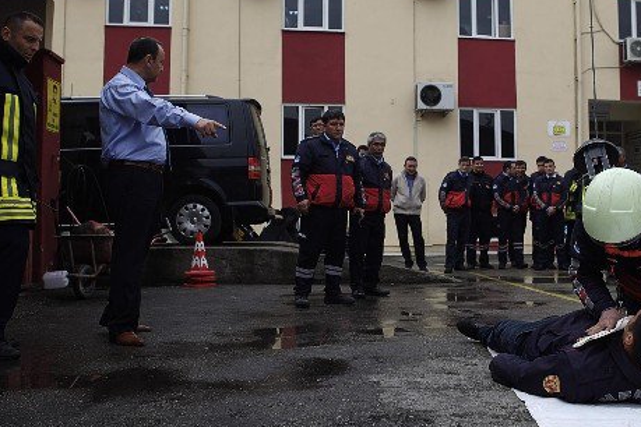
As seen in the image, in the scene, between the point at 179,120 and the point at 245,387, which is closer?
the point at 245,387

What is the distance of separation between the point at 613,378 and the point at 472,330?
1634mm

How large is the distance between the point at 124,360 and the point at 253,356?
2.44ft

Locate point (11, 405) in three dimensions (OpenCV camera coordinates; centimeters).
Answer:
(-139, 86, 356)

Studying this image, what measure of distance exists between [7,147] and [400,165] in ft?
43.8

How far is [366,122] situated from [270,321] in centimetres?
1161

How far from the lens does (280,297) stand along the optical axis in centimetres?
817

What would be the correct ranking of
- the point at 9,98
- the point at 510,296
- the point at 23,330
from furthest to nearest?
the point at 510,296 > the point at 23,330 > the point at 9,98

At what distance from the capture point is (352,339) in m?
5.25

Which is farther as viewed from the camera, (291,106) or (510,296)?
(291,106)

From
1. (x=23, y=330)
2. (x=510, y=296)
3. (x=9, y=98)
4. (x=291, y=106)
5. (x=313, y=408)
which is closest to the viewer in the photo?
(x=313, y=408)

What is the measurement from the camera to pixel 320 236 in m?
7.41

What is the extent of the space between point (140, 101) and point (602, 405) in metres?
3.24

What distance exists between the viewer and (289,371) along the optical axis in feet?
13.8

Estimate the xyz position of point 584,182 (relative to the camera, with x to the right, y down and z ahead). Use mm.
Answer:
(3318, -392, 9301)

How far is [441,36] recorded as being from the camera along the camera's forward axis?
58.1 feet

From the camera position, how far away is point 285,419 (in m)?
3.24

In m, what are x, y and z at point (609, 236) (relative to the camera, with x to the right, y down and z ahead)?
(1.29, 0.10, 3.30)

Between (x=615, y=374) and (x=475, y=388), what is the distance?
69cm

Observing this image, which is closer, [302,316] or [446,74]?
[302,316]

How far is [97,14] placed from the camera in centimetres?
1698

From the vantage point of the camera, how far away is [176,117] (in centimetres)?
487

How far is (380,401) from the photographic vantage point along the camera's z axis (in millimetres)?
3496
